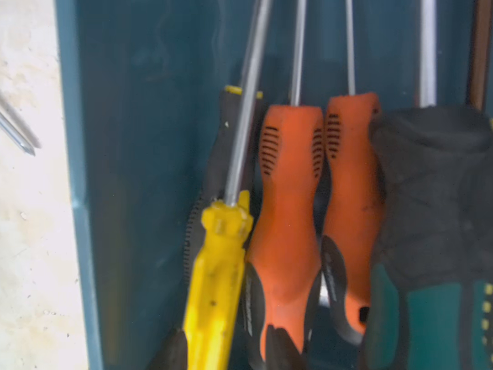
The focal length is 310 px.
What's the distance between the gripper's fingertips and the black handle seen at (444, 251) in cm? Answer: Roughly 6.4 cm
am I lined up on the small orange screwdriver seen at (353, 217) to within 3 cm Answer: No
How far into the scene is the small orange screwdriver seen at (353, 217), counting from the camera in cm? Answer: Roughly 9.7 cm
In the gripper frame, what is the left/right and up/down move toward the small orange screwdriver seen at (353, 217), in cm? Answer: Right by 3.9 cm and up by 2.9 cm
